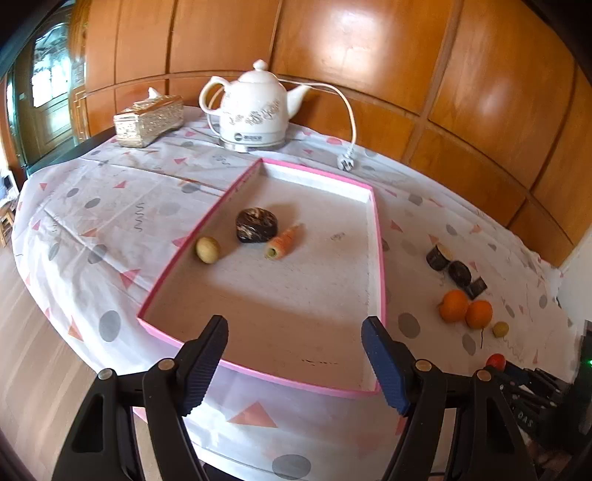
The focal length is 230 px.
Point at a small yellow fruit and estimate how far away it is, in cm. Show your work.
Position in the image: (208, 250)
Endpoints: (207, 236), (207, 263)
Span in the image = 263 − 236 = 27 px
Physical span ≈ 2.5 cm
Distance from the camera = focal length × physical span ÷ span in the image = 230 × 2.5 ÷ 27 = 21.3 cm
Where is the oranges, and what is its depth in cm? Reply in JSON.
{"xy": [454, 305], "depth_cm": 20.7}
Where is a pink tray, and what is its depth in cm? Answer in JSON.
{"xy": [377, 260], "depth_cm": 22.6}
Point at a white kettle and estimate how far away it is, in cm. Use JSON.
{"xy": [257, 107], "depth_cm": 35.4}
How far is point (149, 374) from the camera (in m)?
0.06
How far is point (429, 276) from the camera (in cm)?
26.8
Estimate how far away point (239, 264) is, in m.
0.22
